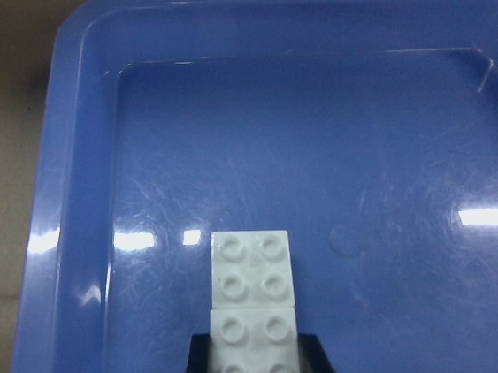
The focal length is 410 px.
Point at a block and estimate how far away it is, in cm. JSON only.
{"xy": [252, 277], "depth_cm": 16.3}
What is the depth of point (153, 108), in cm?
22.4
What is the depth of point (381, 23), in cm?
23.1
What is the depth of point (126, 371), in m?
0.17
